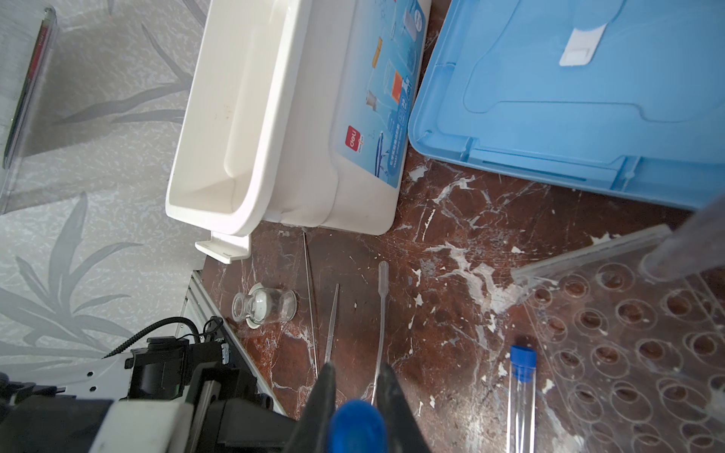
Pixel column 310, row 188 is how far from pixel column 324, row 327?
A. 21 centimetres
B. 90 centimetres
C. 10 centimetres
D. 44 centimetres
A
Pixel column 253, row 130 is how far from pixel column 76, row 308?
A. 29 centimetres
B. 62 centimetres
B
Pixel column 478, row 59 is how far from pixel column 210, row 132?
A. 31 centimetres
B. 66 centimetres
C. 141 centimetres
A
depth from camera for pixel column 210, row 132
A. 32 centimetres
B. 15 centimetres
A
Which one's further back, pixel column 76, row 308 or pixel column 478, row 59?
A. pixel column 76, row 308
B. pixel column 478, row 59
A
